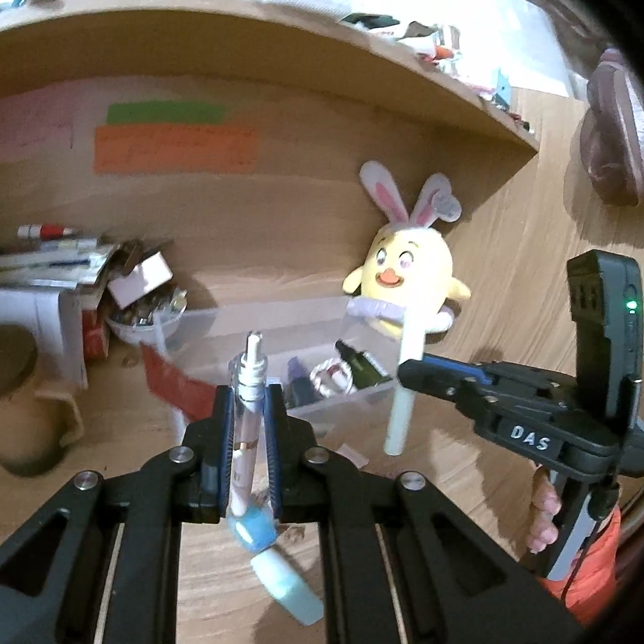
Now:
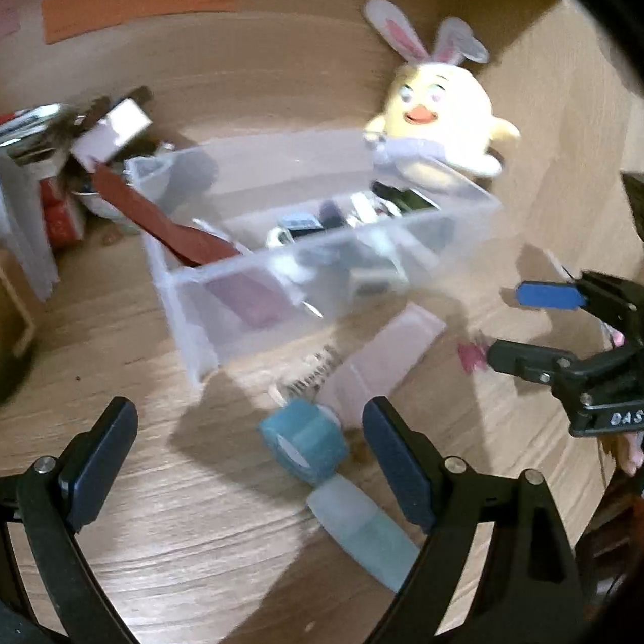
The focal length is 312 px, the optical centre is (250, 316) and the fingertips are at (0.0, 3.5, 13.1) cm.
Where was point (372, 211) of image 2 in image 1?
[331, 369]
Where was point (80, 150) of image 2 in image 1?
[116, 290]
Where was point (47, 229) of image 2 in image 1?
[83, 348]
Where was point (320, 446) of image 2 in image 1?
[261, 531]
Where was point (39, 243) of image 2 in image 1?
[78, 359]
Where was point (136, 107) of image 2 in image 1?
[163, 261]
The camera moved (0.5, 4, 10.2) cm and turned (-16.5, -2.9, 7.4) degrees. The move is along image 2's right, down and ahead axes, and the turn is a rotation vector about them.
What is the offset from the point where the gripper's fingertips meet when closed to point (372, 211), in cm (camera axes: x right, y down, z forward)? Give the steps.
Match in image 1: (331, 369)
Lens distortion: too large to triangulate
Depth by eye ≈ 24.9 cm
Right of the camera ≈ 10.8 cm
Down from the camera ≈ -9.2 cm
From the fingertips = (right, down, depth) - fingertips = (10.8, -9.2, 24.9) - (0.0, 3.5, 13.1) = (10.8, -12.7, 11.8) cm
Between the fingers? no
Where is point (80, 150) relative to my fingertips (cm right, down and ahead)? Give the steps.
Match in image 1: (116, 290)
Lens distortion: too large to triangulate
Depth by eye ≈ 22.0 cm
Right of the camera ≈ -15.2 cm
Down from the camera ≈ -14.8 cm
From the fingertips = (right, down, depth) - fingertips = (-15.2, -14.8, 22.0) - (0.0, 3.5, 13.1) = (-15.2, -18.3, 8.9) cm
Between the fingers? no
